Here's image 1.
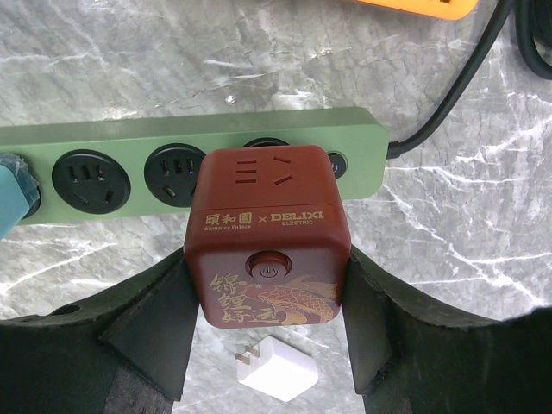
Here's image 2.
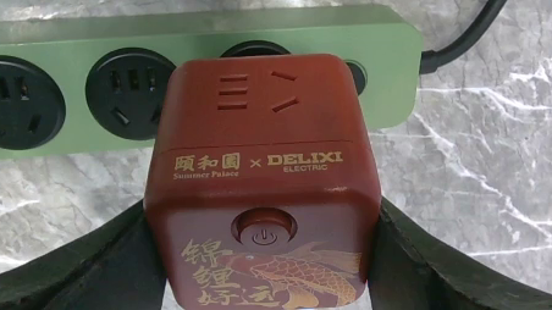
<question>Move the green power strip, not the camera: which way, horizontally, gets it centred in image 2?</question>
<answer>left</answer>
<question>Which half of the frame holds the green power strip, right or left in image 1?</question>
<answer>left</answer>
